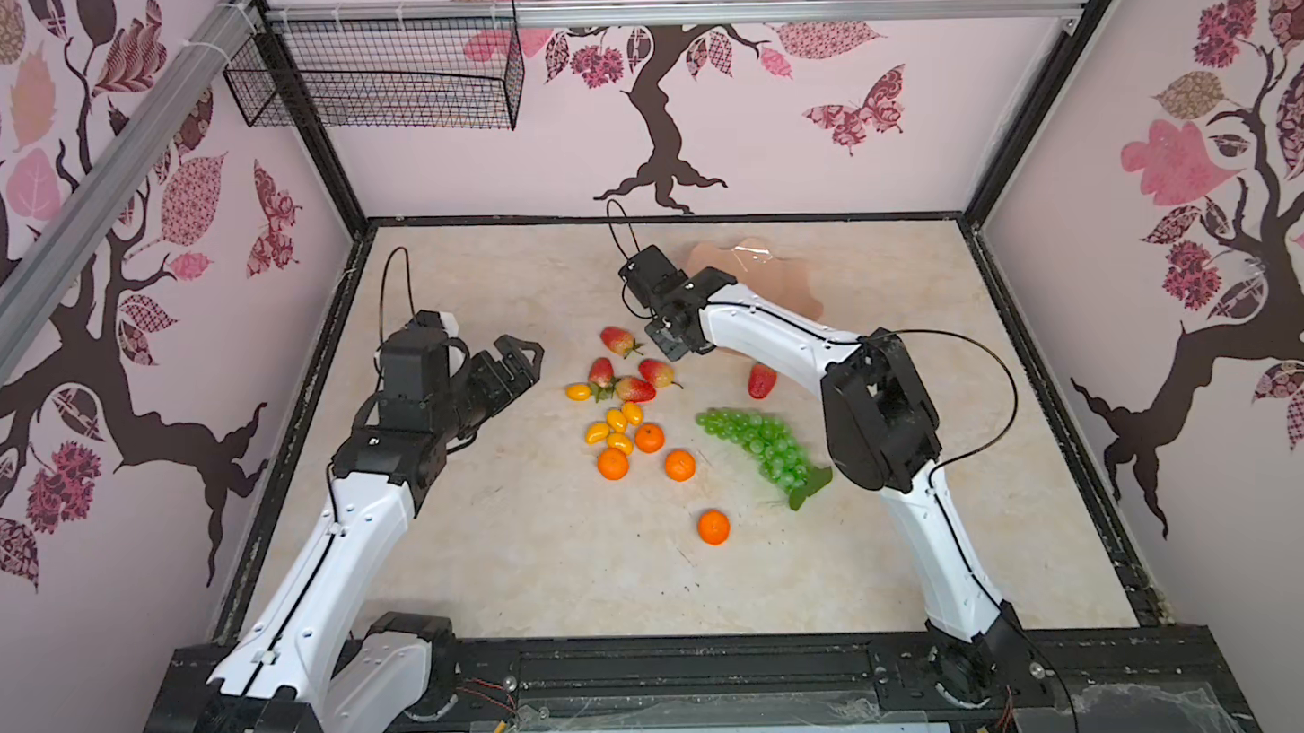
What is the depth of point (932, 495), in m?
0.614
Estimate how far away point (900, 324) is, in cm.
108.9
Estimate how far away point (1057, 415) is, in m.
1.032
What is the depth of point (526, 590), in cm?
82.7
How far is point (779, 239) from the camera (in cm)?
120.6
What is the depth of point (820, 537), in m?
0.875
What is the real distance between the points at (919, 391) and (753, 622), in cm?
39.1
